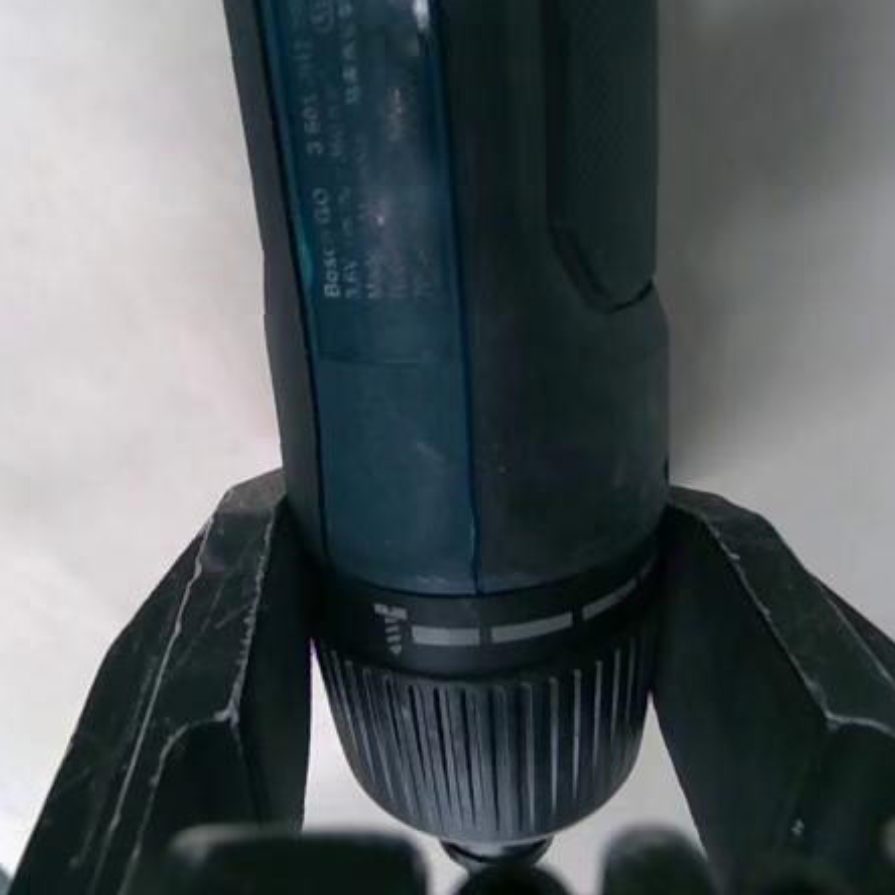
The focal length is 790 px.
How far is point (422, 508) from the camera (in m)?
0.065
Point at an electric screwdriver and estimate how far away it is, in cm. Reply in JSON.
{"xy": [446, 83], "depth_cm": 5.5}
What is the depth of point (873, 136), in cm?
7.7
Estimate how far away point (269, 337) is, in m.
0.070
